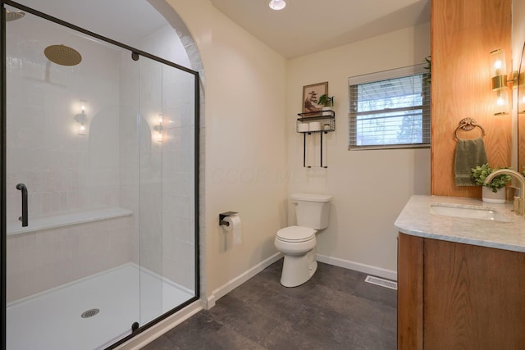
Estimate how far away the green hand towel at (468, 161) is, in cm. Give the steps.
Opposite edges: (470, 138), (470, 185)
Physical size ≈ 35.7 cm
Size in pixels = 185 - 138 = 47 px
Focal length ≈ 250 px
Distance from the camera = focal length × physical size / size in pixels = 250 × 35.7 / 47 = 189.9 cm
